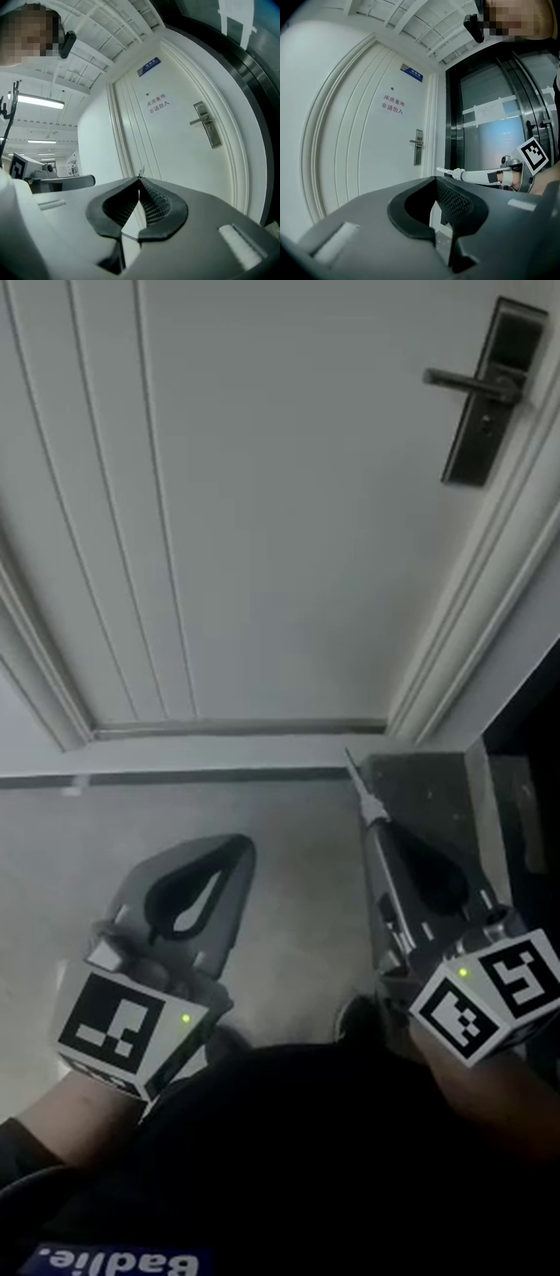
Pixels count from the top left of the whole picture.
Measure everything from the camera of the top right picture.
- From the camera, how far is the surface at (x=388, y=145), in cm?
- 61.5 centimeters
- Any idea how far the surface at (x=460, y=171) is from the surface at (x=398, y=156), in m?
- 0.558 meters
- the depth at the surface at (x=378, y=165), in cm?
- 55.9 centimeters
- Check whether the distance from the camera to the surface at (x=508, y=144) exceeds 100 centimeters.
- No
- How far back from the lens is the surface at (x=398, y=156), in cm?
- 65.5 centimeters
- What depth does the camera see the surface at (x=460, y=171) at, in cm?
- 16.2 centimeters
